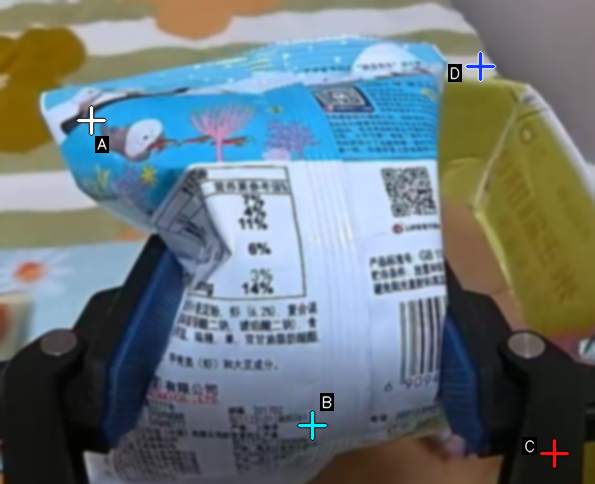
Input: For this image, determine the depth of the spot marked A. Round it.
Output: About 10 centimeters.
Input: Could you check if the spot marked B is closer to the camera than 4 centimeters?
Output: No.
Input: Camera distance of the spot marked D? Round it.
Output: About 80 centimeters.
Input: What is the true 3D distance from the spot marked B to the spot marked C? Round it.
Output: About 5 centimeters.
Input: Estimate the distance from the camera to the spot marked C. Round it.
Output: About 6 centimeters.
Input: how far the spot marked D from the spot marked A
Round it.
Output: About 84 centimeters.
